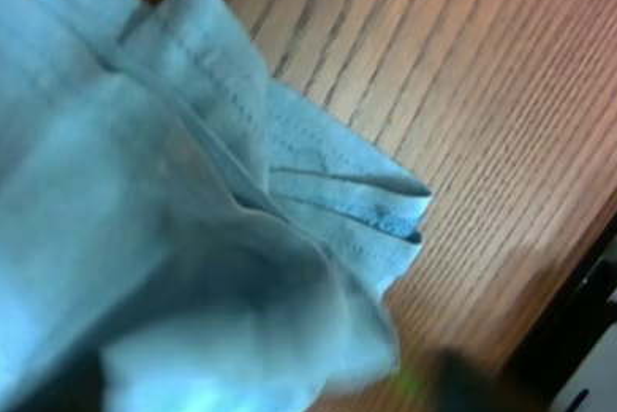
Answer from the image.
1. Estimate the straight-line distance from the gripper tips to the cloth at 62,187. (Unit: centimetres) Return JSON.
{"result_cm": 8.3}
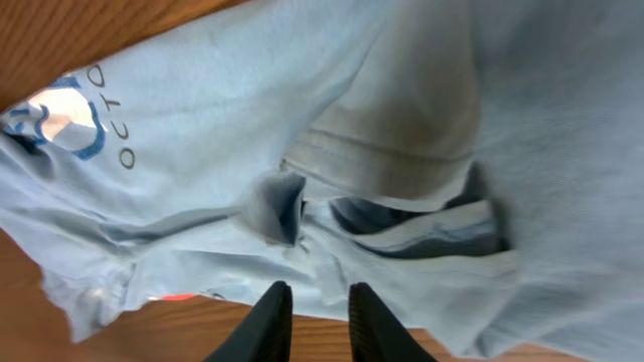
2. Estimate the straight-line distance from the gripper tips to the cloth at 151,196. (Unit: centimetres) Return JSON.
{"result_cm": 16.8}
